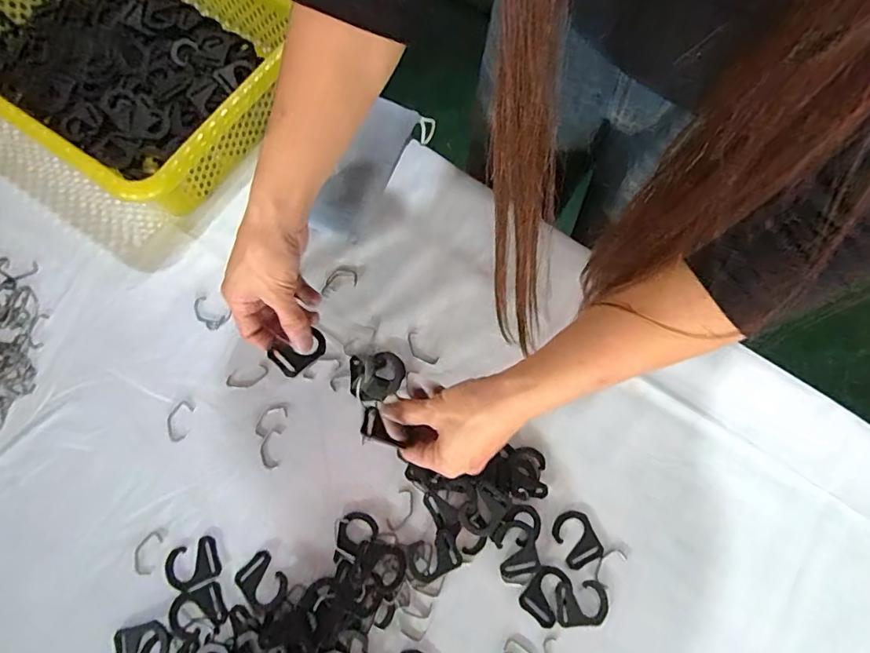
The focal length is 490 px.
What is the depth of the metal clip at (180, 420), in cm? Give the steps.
Opposite edges: (185, 399), (173, 442)
Real size: about 4.1 cm
Size in the image = sqrt((185 - 173)^2 + (442 - 399)^2) = 45 px
Depth = focal length * real size / size in the image = 490 * 4.1 / 45 = 44.6 cm
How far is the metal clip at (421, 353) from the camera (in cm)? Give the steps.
Opposite edges: (408, 332), (435, 364)
Real size: about 4.0 cm
Size in the image = sqrt((435 - 408)^2 + (364 - 332)^2) = 42 px
Depth = focal length * real size / size in the image = 490 * 4.0 / 42 = 46.7 cm
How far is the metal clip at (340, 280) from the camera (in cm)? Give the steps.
Opposite edges: (320, 289), (358, 275)
Real size: about 4.0 cm
Size in the image = sqrt((358 - 320)^2 + (289 - 275)^2) = 40 px
Depth = focal length * real size / size in the image = 490 * 4.0 / 40 = 49.0 cm
